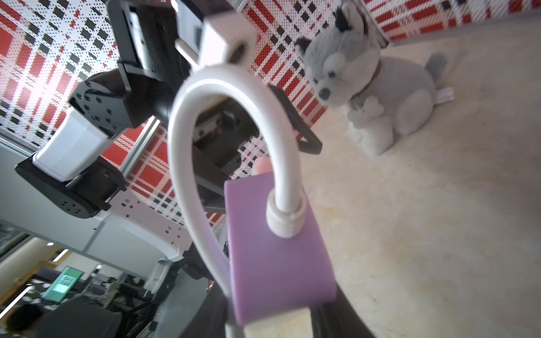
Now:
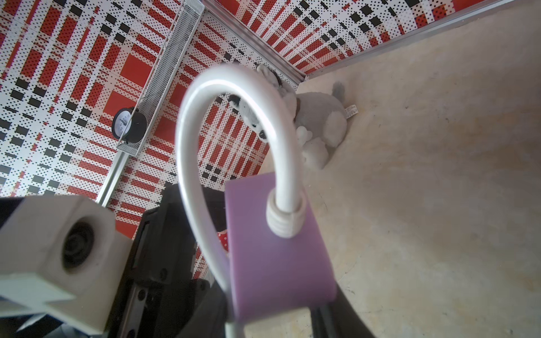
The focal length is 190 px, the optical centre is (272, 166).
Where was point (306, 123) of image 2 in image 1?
[381, 93]
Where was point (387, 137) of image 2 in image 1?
[490, 141]
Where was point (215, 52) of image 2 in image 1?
out of view
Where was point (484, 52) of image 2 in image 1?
out of view
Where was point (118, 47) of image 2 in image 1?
out of view
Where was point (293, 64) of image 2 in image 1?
[379, 23]
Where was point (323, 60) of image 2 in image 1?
[423, 24]
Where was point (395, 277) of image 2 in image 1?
[440, 310]
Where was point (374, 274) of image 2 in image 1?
[410, 294]
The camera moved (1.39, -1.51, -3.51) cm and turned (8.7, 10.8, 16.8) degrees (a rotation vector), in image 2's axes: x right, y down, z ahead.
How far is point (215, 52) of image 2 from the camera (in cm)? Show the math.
Match in image 1: out of view, so can't triangulate
Estimated depth ≈ 66.1 cm
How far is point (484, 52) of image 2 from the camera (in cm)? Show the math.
Match in image 1: out of view, so can't triangulate
Estimated depth ≈ 25.4 cm
